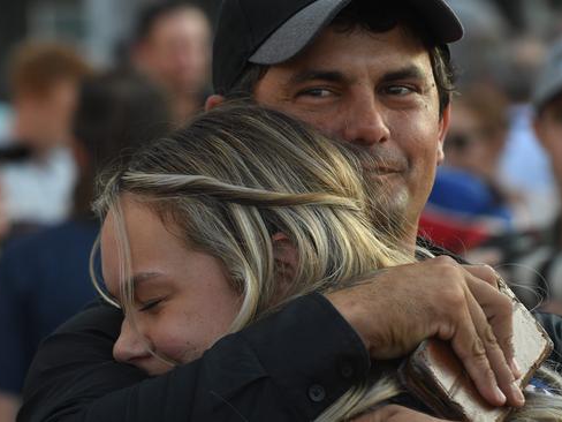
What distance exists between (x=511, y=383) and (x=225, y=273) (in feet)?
1.84

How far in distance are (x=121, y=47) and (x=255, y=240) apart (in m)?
10.5

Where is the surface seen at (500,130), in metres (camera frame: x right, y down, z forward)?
(1.08, -0.39, 13.14)

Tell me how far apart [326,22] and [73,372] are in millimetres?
799

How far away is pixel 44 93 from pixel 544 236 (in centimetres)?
557

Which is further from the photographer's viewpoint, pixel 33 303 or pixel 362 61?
pixel 33 303

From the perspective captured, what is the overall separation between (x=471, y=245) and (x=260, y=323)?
184 inches

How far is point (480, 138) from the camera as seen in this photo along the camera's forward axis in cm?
1285

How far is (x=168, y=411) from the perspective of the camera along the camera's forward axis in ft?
14.0

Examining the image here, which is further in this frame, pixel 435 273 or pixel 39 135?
pixel 39 135

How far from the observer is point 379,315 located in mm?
4235

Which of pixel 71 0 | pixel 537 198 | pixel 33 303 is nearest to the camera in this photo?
pixel 33 303

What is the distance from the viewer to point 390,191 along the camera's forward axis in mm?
5119

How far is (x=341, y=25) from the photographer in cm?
515

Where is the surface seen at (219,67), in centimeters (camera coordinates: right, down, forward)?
(-13, -30, 557)

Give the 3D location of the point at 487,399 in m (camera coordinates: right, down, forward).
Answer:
(0.33, 0.30, 4.23)

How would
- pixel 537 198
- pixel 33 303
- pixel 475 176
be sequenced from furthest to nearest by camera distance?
1. pixel 537 198
2. pixel 475 176
3. pixel 33 303

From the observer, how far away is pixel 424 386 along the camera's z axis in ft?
13.7

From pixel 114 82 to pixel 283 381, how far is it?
5.34m

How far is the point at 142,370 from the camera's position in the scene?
15.5 ft

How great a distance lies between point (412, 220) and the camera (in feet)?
17.0

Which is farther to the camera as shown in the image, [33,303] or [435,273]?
[33,303]

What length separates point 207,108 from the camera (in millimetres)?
5390
